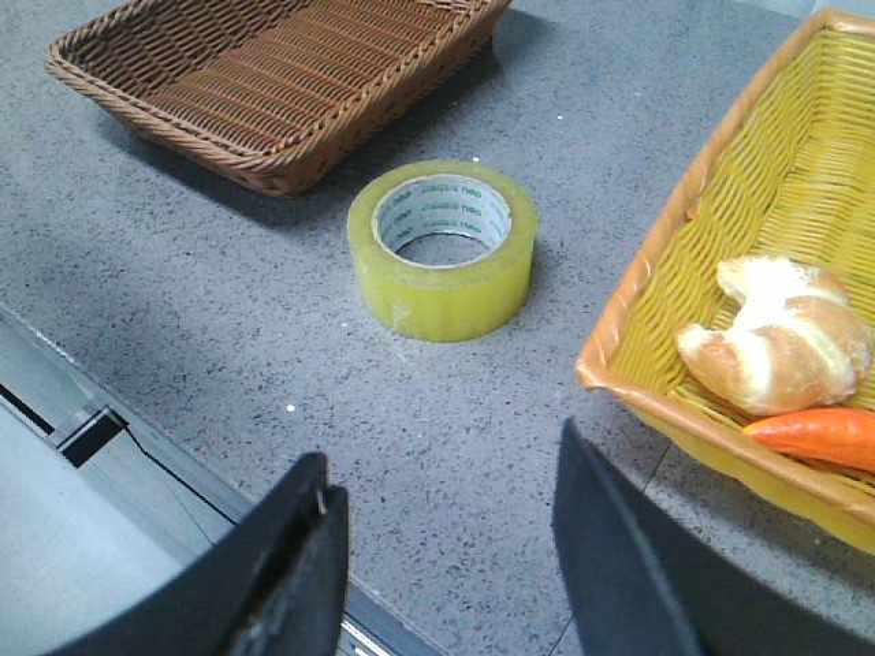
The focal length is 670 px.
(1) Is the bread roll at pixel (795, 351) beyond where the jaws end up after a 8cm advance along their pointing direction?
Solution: yep
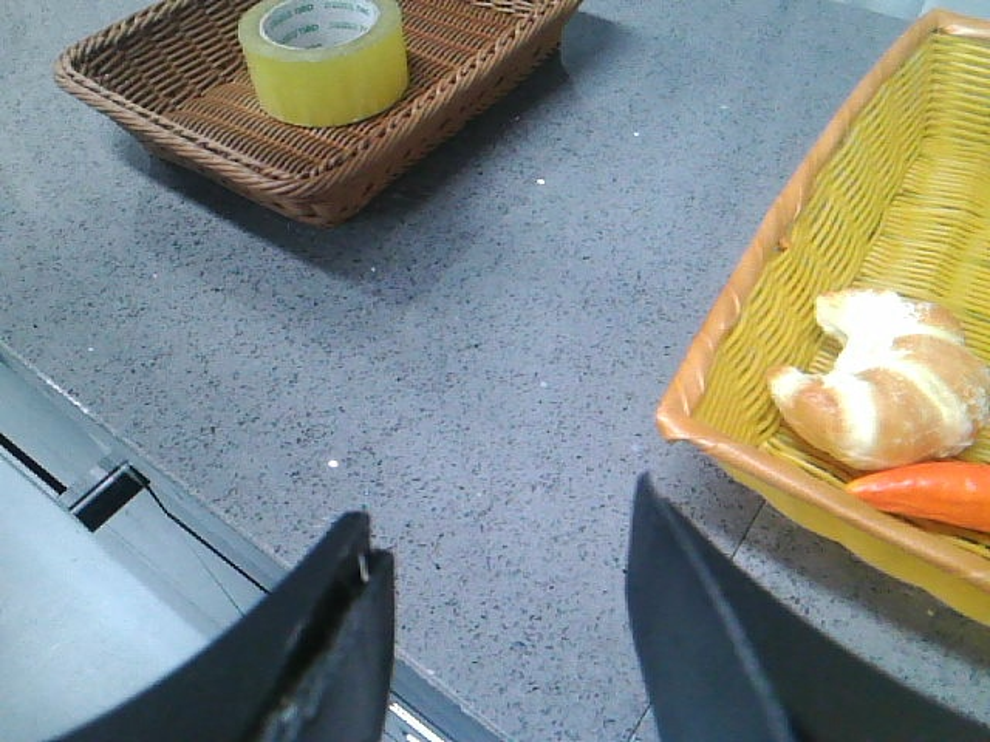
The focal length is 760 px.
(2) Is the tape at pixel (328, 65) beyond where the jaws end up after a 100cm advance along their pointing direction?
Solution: nope
